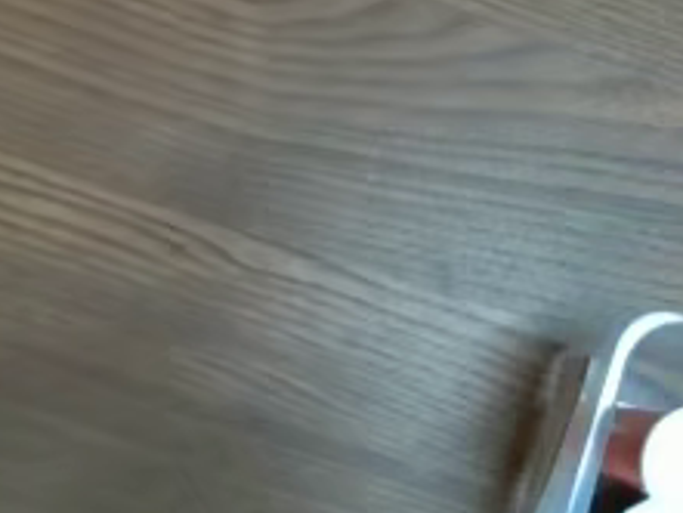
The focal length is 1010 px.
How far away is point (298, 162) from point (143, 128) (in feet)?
0.220

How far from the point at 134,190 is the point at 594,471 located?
22.0 centimetres

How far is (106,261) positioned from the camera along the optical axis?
1.399ft

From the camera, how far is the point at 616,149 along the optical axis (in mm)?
445

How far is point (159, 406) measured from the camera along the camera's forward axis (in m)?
0.422

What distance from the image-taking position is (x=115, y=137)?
432 millimetres

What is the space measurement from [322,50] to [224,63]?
1.70 inches

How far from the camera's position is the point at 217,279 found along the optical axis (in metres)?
0.428

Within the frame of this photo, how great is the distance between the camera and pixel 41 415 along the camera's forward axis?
0.419 m

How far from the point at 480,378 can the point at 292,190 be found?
115 millimetres

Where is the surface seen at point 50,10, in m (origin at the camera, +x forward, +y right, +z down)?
(0.435, -0.124, -0.105)

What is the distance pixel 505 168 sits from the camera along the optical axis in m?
0.441

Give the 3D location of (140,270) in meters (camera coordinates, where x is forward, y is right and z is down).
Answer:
(0.427, -0.084, 0.006)

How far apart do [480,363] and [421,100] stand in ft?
0.385

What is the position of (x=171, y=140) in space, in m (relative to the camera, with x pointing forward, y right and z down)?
(0.433, -0.072, -0.049)

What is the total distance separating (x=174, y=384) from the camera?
42.3cm

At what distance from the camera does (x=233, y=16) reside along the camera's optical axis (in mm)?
440

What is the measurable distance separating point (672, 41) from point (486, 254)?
0.427ft
